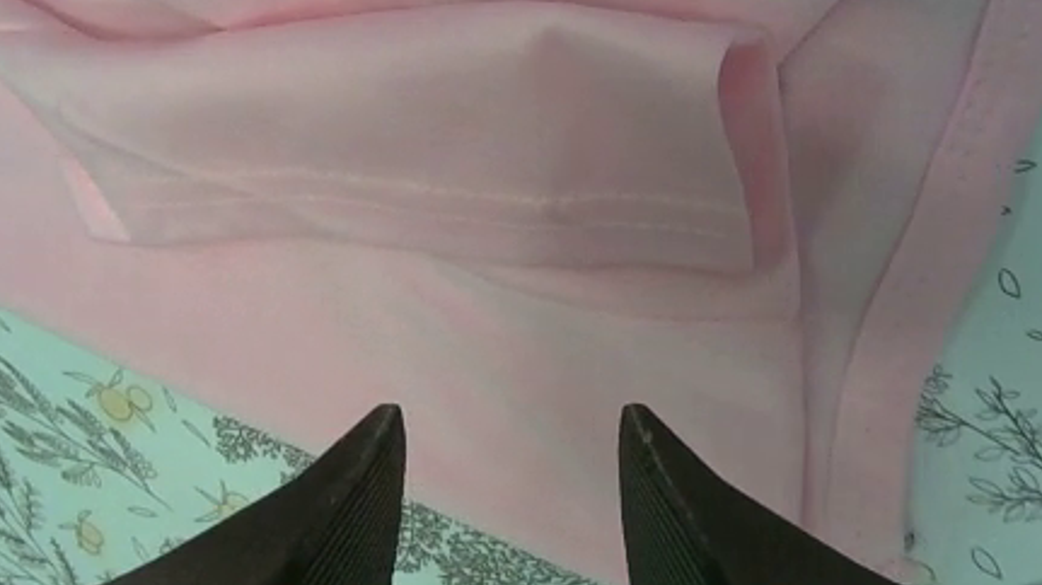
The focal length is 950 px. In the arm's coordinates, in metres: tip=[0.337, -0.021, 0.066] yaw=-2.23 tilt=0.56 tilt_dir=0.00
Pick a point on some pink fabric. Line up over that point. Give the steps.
Pink fabric: pixel (397, 27)
Where the gripper would land: (601, 301)
Error right in the image ≈ -0.035 m
Error up in the image ≈ 0.054 m
Image right, in the arm's axes = (cos(yaw), sin(yaw)) = (cos(-2.23), sin(-2.23)) = (-0.612, -0.790)
Image up, in the arm's axes = (-sin(yaw), cos(yaw)) = (0.790, -0.612)
Move = error right × image right + error up × image up = -0.035 × (-0.612, -0.790) + 0.054 × (0.790, -0.612) = (0.064, -0.005) m
Goal = tip + move = (0.337, -0.021) + (0.064, -0.005) = (0.401, -0.026) m
Length of the move = √(0.064² + (-0.005)²) = 0.064 m
Lined up already (within 0.02 m)? 0.064 ≥ 0.02, so no
